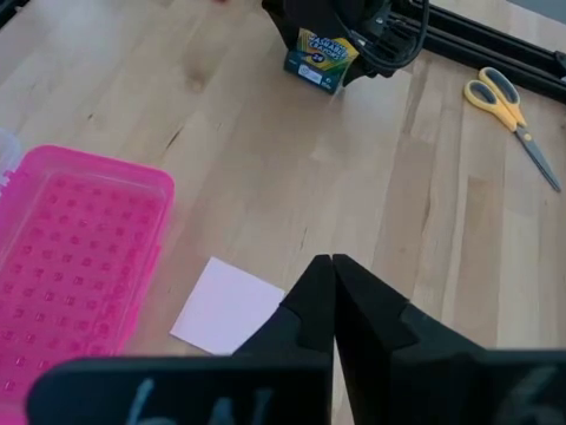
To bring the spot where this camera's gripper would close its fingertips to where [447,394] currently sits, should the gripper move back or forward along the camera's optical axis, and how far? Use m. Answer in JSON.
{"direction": "back", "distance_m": 0.067}

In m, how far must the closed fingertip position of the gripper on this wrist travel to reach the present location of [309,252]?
0.271

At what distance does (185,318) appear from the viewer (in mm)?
330

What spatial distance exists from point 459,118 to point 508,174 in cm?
9.5

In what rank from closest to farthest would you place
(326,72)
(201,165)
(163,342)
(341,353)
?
(341,353)
(163,342)
(201,165)
(326,72)

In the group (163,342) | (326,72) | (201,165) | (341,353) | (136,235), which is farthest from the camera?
(326,72)

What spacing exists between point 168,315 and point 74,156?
0.179 m

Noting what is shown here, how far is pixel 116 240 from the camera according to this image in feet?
1.143

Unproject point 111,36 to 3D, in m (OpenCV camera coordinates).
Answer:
(-0.203, -0.209, 0.455)

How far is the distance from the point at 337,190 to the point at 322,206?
2.7 cm

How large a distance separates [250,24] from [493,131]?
1.151 ft

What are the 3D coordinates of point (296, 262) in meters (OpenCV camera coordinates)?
(0.013, 0.049, 0.372)

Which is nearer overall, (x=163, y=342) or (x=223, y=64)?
(x=163, y=342)

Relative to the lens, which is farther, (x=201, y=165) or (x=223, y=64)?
(x=223, y=64)

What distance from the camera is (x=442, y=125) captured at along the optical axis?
48.3cm

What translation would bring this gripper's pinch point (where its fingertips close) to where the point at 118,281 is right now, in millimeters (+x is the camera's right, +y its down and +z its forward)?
(-156, 41, 225)

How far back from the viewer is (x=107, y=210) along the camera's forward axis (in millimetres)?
359

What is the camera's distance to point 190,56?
46.2 centimetres

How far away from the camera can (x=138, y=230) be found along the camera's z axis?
35.5 centimetres

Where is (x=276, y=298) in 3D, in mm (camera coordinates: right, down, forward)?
(-6, 79, 351)

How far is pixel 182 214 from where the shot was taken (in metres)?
0.374

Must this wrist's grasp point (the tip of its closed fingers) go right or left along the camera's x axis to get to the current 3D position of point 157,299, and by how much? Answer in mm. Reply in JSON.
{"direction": "left", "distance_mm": 123}

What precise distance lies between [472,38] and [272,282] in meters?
0.486

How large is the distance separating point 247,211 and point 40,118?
231mm

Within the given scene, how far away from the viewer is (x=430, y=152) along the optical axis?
460mm

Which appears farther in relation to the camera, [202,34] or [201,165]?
[202,34]

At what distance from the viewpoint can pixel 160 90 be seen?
17.03 inches
